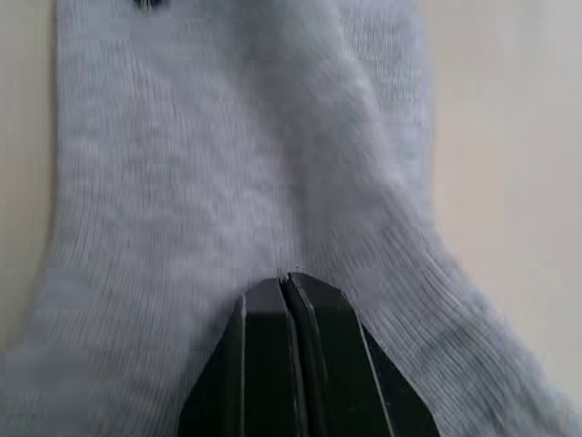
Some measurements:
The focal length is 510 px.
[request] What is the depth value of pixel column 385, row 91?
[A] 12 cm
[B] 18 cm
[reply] [A] 12 cm
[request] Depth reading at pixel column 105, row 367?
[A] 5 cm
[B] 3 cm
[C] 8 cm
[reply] [C] 8 cm
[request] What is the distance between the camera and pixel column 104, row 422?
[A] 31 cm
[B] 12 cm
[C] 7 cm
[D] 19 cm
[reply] [C] 7 cm
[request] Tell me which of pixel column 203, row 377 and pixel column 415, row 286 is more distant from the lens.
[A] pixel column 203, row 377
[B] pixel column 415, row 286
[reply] [B] pixel column 415, row 286
